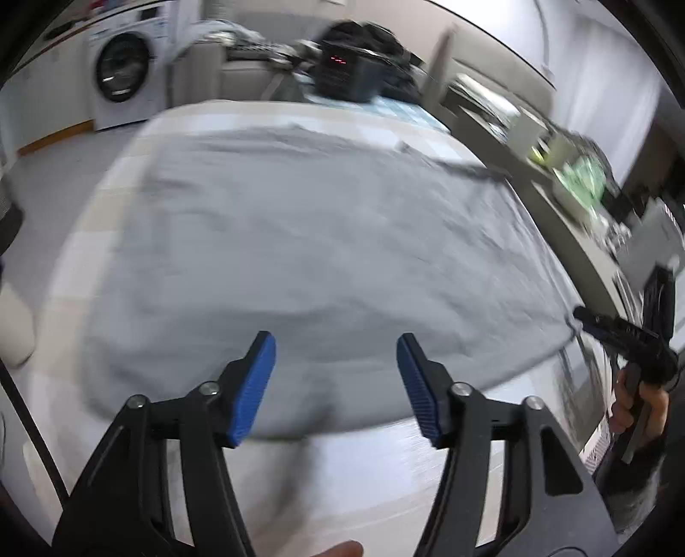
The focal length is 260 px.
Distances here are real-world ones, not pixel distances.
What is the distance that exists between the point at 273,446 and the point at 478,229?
1.121 ft

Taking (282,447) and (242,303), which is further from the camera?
(242,303)

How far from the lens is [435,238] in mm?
286

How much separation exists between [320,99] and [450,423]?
0.986 metres

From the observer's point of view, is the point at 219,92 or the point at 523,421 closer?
the point at 523,421

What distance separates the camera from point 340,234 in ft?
0.822

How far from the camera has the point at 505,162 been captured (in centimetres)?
56.9

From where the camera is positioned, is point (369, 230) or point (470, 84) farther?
point (470, 84)

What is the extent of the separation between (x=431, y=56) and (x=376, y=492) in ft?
9.877

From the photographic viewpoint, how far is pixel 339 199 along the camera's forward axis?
28.3 centimetres

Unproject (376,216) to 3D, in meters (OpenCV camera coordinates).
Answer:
(0.045, -0.057, 0.281)

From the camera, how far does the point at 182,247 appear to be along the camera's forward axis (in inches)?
7.52

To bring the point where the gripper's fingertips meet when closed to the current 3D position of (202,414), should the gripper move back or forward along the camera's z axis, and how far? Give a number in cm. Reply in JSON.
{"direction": "back", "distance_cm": 7.1}

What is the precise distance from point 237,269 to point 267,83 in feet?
4.724

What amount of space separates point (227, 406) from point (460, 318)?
0.217 meters

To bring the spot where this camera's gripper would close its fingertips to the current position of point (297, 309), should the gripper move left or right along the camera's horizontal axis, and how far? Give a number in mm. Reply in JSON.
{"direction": "left", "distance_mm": 27}

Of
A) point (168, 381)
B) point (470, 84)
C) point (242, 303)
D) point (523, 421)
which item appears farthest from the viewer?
point (470, 84)

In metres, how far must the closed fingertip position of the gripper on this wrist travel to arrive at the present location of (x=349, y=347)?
0.057

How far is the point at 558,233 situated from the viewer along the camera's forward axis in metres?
0.353

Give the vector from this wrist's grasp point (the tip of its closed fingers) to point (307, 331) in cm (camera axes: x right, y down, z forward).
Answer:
(-1.9, 0.9, 5.1)

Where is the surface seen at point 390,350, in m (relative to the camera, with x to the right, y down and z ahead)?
(0.042, 0.061, 0.188)

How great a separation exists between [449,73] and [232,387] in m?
2.920

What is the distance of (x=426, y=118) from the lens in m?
0.989

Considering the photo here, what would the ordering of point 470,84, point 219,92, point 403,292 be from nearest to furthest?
point 403,292 → point 219,92 → point 470,84

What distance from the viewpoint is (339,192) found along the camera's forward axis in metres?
0.290

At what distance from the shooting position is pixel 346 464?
0.444 ft

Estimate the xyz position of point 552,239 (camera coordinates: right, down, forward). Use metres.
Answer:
(0.410, -0.056, 0.367)
